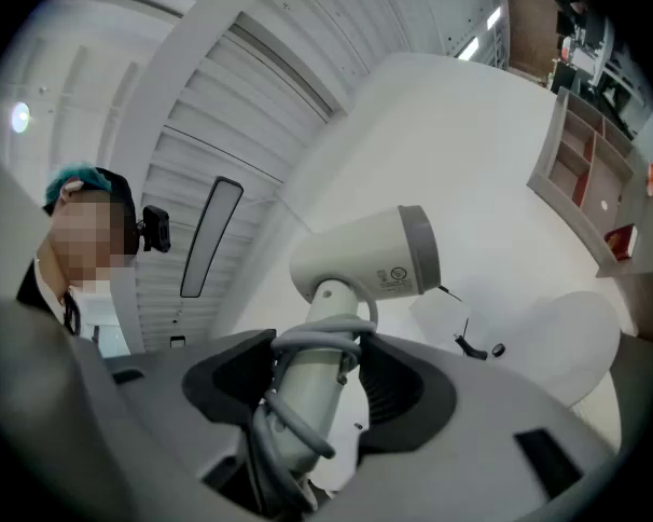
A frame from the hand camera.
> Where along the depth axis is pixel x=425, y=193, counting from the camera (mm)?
785 mm
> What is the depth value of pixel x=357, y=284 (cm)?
11.0 cm
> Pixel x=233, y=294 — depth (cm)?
192.2 cm
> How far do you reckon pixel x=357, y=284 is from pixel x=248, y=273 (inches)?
72.9 in
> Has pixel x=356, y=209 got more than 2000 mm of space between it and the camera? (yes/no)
No
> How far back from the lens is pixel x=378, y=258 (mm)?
104 mm
